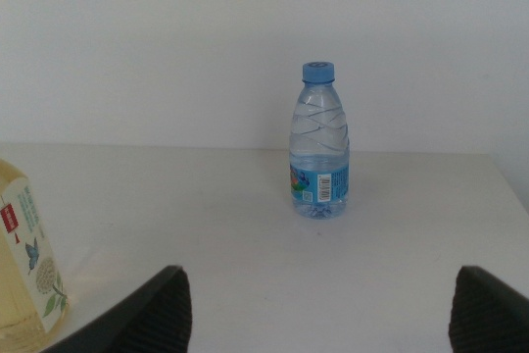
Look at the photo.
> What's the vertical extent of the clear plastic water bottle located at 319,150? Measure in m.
0.163 metres.
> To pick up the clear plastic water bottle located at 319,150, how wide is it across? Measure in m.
0.061 metres.
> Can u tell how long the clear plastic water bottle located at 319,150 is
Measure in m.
0.167 metres.
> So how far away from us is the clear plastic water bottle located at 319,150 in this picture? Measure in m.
0.458 metres.
